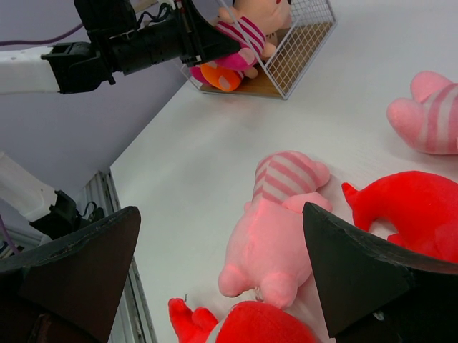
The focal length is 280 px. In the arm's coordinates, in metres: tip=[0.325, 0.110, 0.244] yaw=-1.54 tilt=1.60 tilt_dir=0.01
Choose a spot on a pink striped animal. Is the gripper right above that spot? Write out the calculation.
Pink striped animal: at (424, 119)
Where the gripper would land: (345, 313)
Offset right in the image ≈ 0.140 m
Offset up in the image ≈ 0.141 m
Image right, in the arm's axes = (cos(yaw), sin(yaw)) = (cos(-1.54), sin(-1.54)) = (0.031, -1.000)
Image up, in the arm's axes = (-sin(yaw), cos(yaw)) = (1.000, 0.031)
Move = offset right × image right + offset up × image up = 0.140 × (0.031, -1.000) + 0.141 × (1.000, 0.031) = (0.145, -0.136) m
New position = tip + move = (0.325, 0.110) + (0.145, -0.136) = (0.470, -0.026) m
Distance to move = √(0.145² + (-0.136)²) = 0.199 m
Lined up (within 0.02 m)? 0.199 ≥ 0.02, so no
